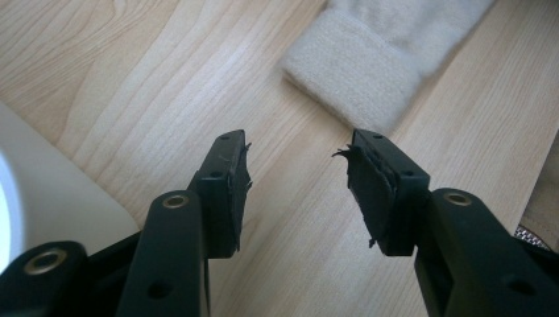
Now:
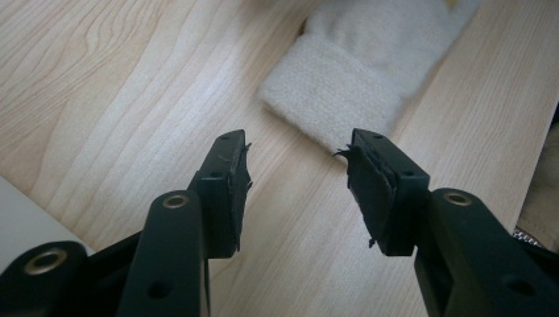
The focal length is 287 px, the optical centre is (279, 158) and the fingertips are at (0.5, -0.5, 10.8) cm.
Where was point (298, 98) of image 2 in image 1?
[319, 69]
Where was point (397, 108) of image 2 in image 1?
[415, 85]
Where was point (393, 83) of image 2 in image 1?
[412, 60]
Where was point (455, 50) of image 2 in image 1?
[474, 36]
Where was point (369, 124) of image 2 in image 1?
[388, 98]
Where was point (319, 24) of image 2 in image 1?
[343, 0]
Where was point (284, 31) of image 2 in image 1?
[308, 5]
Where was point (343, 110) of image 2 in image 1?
[363, 82]
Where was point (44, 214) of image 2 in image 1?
[69, 164]
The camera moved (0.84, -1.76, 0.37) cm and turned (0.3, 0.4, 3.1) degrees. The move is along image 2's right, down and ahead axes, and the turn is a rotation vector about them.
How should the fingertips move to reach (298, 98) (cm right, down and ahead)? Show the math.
Same point in image 1: (319, 69)
Lens distortion: small
Corrected for the turn = (319, 69) rotated by (-0.3, -0.4, -3.1) degrees = (312, 69)
Disparity in y = 69 − 98 = -29 px
Pixels from centre = 69 − 158 = -89 px
Depth = (focal length × move down − pixels from centre × move ahead) ÷ disparity = (287 × (-1.76) − (-89) × 0.37) ÷ (-29) = (-505.12 − (-32.93)) ÷ (-29) = -472.19 ÷ (-29) = 16.3 cm
Right of the camera = (x − centre x) × depth ÷ focal length = (298 − 279) × 16.3 ÷ 287 = 1.1 cm
Down from the camera = (y − centre y) × depth ÷ focal length = (98 − 158) × 16.3 ÷ 287 = -3.4 cm
From the fingertips = (right, down, depth) − fingertips = (1.1, -3.4, 16.3) − (0.5, -0.5, 10.8) = (0.6, -2.9, 5.5) cm
Between the fingers? no
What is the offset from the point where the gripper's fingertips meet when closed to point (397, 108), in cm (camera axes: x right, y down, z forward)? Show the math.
Same point in image 1: (415, 85)
Lens distortion: small
Corrected for the turn = (415, 85) rotated by (-0.3, -0.4, -3.1) degrees = (408, 80)
Disparity in y = 80 − 108 = -28 px
Pixels from centre = 80 − 158 = -78 px
Depth = (focal length × move down − pixels from centre × move ahead) ÷ disparity = (287 × (-1.76) − (-78) × 0.37) ÷ (-28) = (-505.12 − (-28.86)) ÷ (-28) = -476.26 ÷ (-28) = 17.0 cm
Right of the camera = (x − centre x) × depth ÷ focal length = (397 − 279) × 17.0 ÷ 287 = 7.0 cm
Down from the camera = (y − centre y) × depth ÷ focal length = (108 − 158) × 17.0 ÷ 287 = -3.0 cm
From the fingertips = (right, down, depth) − fingertips = (7.0, -3.0, 17.0) − (0.5, -0.5, 10.8) = (6.5, -2.5, 6.2) cm
Between the fingers? no
